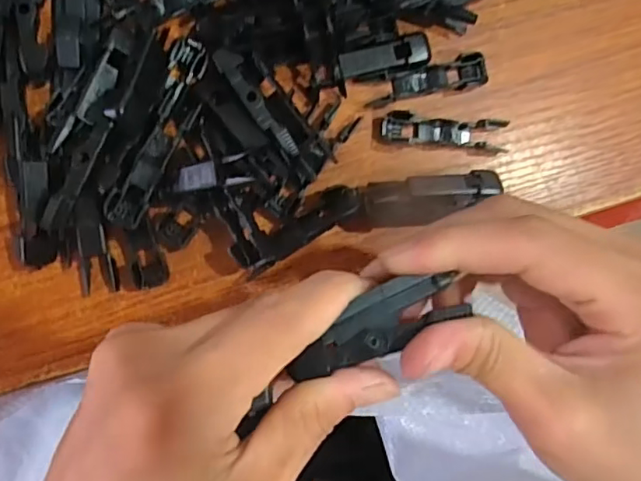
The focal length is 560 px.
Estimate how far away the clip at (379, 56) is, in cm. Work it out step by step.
Opposite edges: (339, 66), (429, 47)
Actual size ≈ 4.0 cm
Apparent size = √((429 - 339)² + (66 - 47)²) = 92 px
Distance from the camera = focal length · actual size / apparent size = 560 · 4.0 / 92 = 24.3 cm
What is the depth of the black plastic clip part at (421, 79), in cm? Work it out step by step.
Opposite edges: (366, 105), (488, 79)
Actual size ≈ 5.5 cm
Apparent size = √((488 - 366)² + (105 - 79)²) = 125 px
Distance from the camera = focal length · actual size / apparent size = 560 · 5.5 / 125 = 24.6 cm
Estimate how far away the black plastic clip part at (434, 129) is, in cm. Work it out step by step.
Opposite edges: (377, 138), (506, 149)
Actual size ≈ 5.7 cm
Apparent size = √((506 - 377)² + (149 - 138)²) = 129 px
Distance from the camera = focal length · actual size / apparent size = 560 · 5.7 / 129 = 24.7 cm
